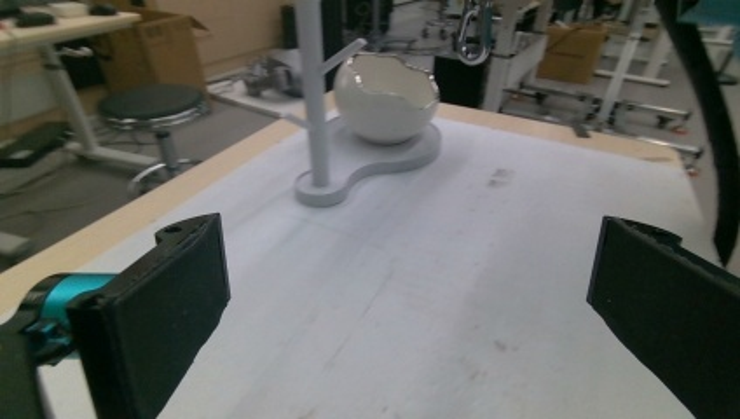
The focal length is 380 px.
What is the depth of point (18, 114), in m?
1.504
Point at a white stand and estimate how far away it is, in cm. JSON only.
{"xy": [360, 161], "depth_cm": 45.5}
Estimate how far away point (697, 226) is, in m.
0.397
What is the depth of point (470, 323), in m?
0.282
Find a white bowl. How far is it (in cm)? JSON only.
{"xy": [365, 95], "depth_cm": 43.2}
